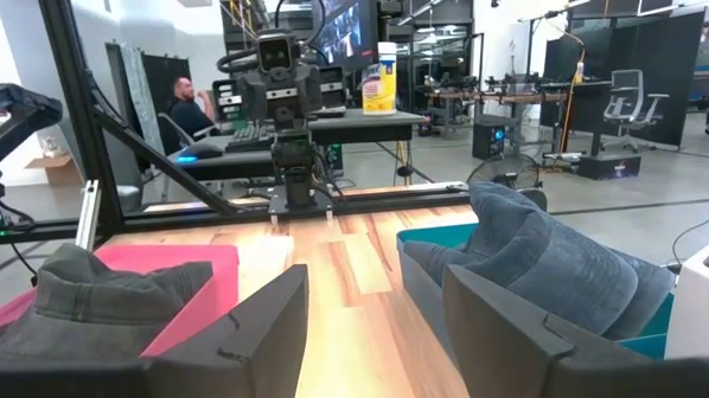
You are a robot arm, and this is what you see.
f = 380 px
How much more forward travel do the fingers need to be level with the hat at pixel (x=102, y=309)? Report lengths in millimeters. That'd be 167 mm.
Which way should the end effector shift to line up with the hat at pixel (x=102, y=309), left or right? Should be left.
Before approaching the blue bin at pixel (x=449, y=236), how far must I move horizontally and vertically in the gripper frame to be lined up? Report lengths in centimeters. The gripper should go 12.5 cm right and 14.1 cm down.
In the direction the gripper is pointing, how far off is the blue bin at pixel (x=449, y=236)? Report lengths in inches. It's 13.9 in.
